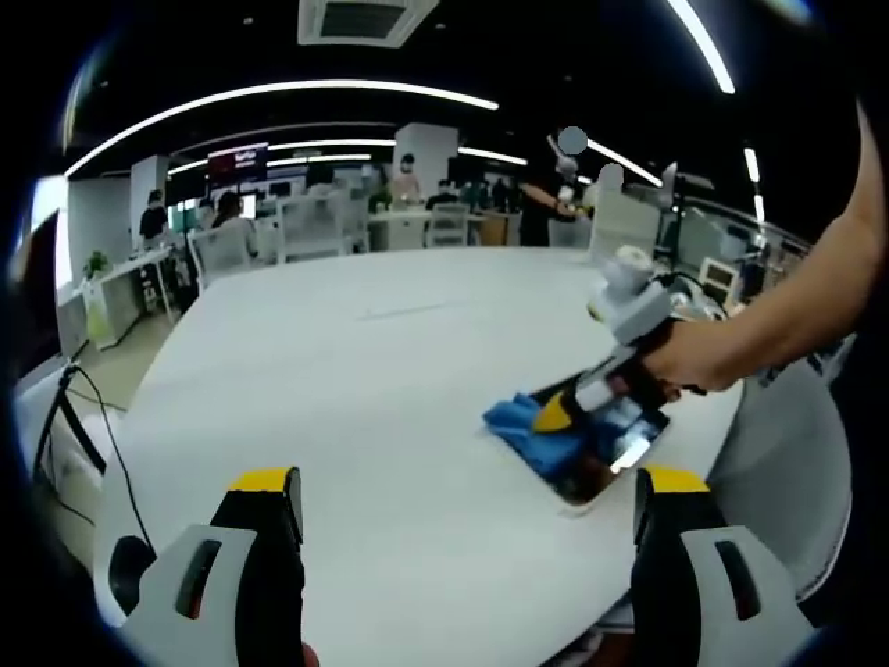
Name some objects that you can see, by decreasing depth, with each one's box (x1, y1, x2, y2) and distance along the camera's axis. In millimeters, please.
computer monitor: [447, 156, 485, 186], 3917 mm
white chair: [425, 203, 470, 247], 3204 mm
computer monitor: [240, 193, 257, 220], 2064 mm
white chair: [278, 190, 351, 264], 1743 mm
white chair: [547, 217, 592, 250], 1634 mm
white chair: [589, 182, 660, 257], 1179 mm

